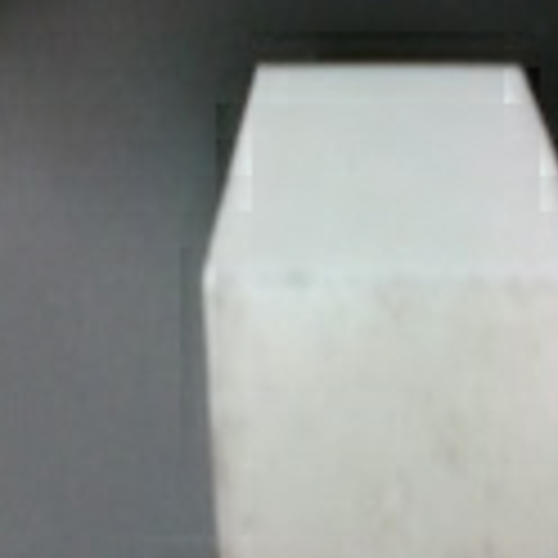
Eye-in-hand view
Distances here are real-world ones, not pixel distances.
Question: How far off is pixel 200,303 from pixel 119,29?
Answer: About 0.022 metres

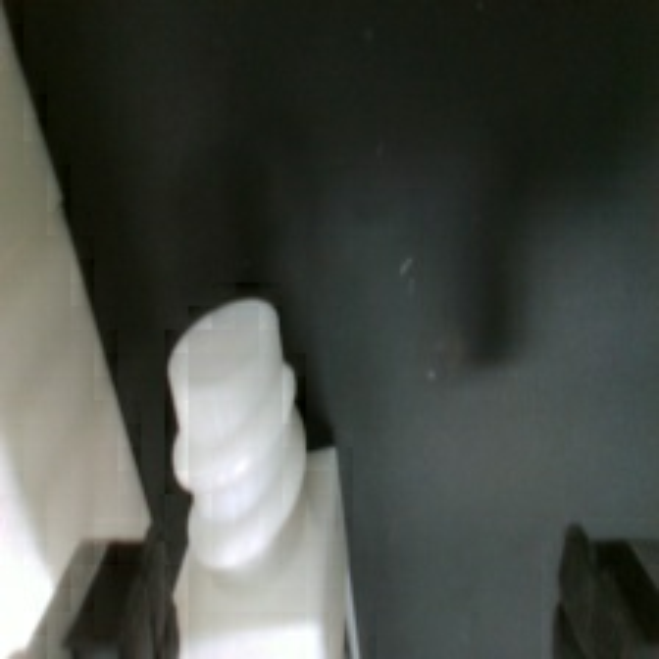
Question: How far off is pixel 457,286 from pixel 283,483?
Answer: About 0.043 metres

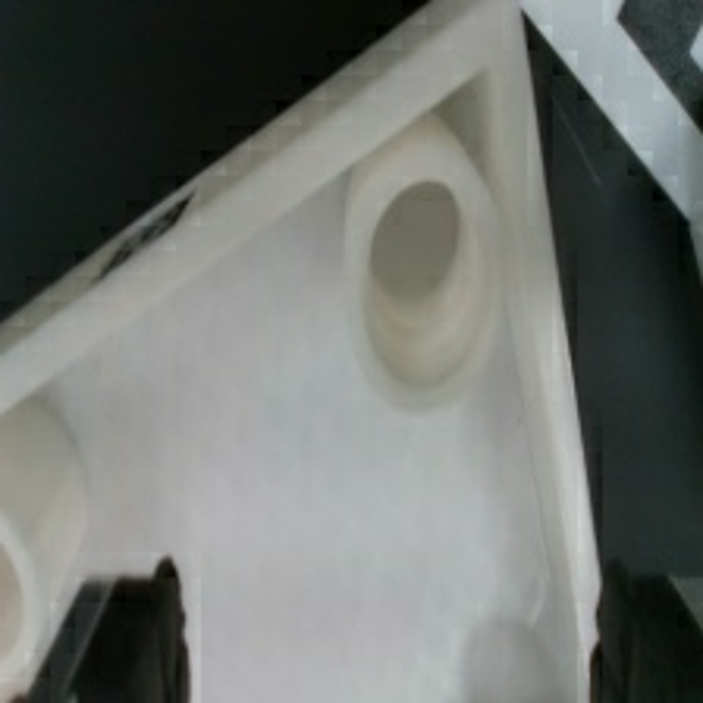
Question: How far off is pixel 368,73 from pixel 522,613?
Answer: About 0.106 metres

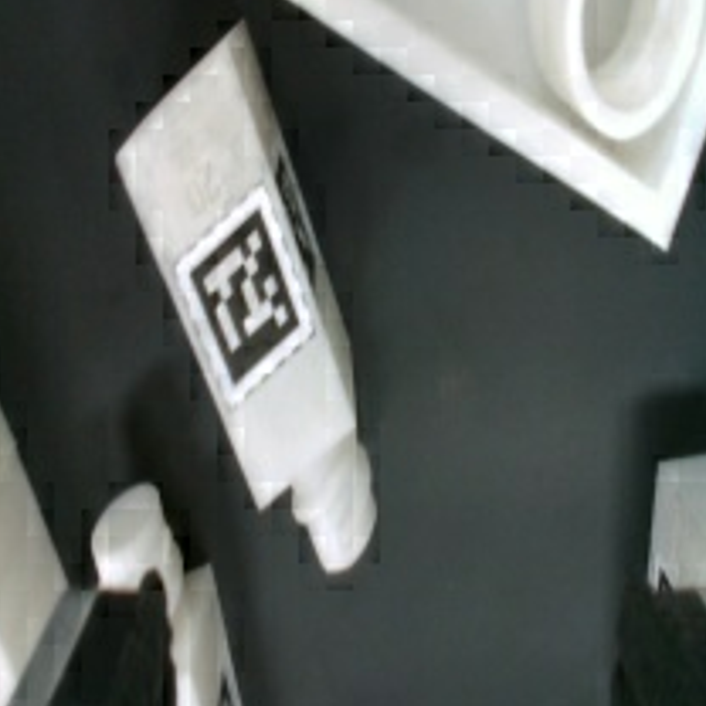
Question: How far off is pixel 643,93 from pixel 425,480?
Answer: About 0.092 metres

